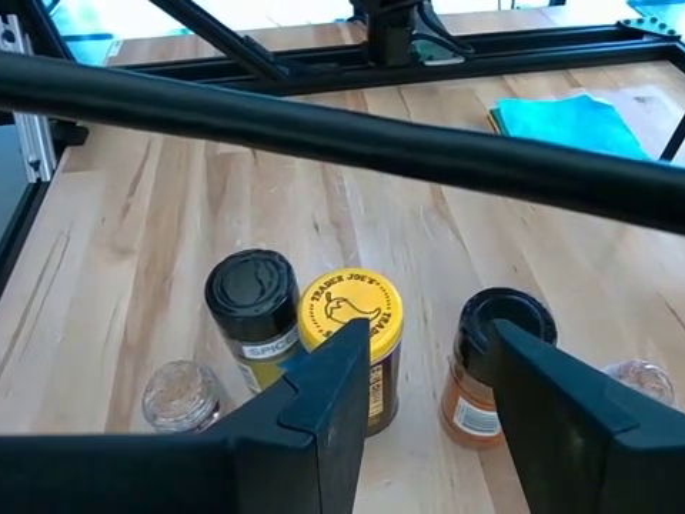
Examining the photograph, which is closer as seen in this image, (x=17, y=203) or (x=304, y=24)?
(x=17, y=203)

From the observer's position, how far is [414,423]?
0.285 metres

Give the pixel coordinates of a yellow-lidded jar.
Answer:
(348, 317)

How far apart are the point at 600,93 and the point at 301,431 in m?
0.598

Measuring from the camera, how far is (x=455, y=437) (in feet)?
0.876

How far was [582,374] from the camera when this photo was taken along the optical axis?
0.234 ft

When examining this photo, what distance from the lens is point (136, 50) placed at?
0.640m

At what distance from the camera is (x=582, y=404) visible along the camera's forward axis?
62 millimetres

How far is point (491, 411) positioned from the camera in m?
0.228

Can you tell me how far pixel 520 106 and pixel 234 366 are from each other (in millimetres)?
385

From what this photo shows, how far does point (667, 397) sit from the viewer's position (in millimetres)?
221

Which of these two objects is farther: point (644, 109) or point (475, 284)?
point (644, 109)

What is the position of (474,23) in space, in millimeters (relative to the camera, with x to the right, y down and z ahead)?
(187, -330, 638)

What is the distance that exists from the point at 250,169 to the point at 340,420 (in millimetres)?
416

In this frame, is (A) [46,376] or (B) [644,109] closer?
(A) [46,376]

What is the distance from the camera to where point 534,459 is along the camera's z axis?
77mm

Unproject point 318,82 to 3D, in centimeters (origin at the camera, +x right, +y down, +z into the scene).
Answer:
(-2.6, -20.1, 53.9)

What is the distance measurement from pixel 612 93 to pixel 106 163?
56.5 centimetres
